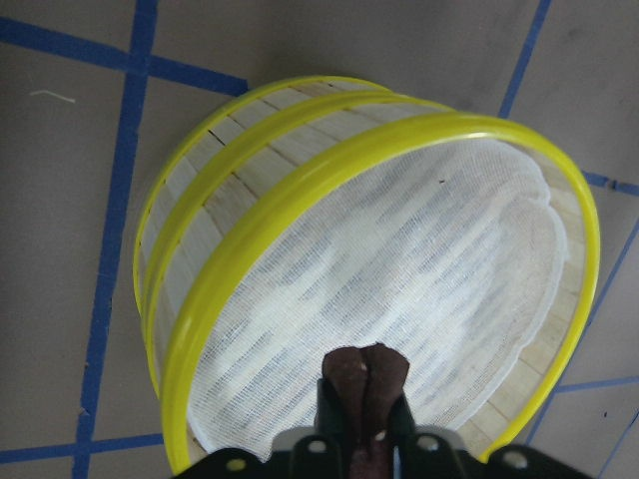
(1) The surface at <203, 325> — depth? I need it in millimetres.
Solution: 154 mm
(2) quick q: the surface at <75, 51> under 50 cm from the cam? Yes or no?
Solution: yes
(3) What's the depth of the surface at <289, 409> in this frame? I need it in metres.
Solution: 0.238 m
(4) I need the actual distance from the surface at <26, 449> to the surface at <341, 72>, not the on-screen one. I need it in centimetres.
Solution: 29.5 cm
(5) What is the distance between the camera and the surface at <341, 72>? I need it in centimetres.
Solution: 26.8 cm
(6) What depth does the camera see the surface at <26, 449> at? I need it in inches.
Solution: 10.9 in
